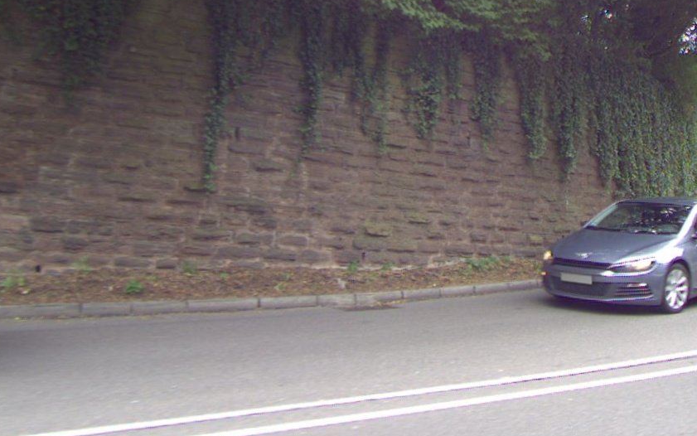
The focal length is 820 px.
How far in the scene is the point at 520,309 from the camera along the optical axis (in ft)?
31.5

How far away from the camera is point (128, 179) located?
33.0 ft

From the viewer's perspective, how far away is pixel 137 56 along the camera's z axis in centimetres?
1012

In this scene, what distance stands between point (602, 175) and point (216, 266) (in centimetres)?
821

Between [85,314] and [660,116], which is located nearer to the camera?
[85,314]

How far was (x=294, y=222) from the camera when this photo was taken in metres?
11.0

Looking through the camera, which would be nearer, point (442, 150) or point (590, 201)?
point (442, 150)

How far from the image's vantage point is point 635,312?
9.57 m

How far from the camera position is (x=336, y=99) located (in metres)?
11.3

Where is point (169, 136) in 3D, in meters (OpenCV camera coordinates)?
(-2.19, -0.97, 10.25)

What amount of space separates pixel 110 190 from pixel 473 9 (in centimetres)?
546

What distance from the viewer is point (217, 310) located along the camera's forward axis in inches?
369

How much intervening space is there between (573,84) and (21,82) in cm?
909

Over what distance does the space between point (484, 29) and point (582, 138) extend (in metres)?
3.49

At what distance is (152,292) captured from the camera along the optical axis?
9.59m

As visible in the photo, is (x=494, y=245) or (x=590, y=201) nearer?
(x=494, y=245)

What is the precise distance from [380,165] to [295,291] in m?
2.45

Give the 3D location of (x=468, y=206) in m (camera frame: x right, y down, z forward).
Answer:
(1.88, -0.16, 12.63)

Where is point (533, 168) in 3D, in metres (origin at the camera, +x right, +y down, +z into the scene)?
(3.14, -0.81, 13.64)

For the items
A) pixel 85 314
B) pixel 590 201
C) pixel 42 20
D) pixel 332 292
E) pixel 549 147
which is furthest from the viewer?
pixel 590 201

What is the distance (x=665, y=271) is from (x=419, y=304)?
10.2ft

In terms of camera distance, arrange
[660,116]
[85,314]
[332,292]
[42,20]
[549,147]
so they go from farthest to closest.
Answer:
[660,116]
[549,147]
[332,292]
[42,20]
[85,314]

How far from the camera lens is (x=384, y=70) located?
11.7 metres
